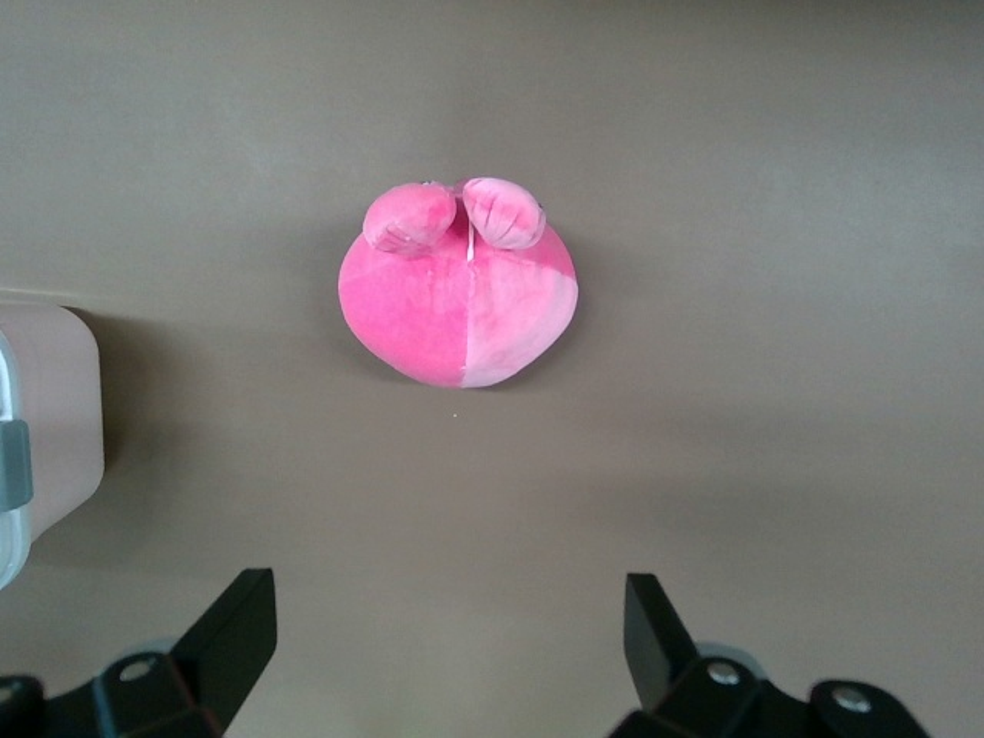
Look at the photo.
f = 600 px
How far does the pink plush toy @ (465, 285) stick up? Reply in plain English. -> It stands 0.186m high.
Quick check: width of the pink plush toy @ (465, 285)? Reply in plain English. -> I'd say 0.184m.
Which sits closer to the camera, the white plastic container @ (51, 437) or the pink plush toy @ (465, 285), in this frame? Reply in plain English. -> The pink plush toy is closest.
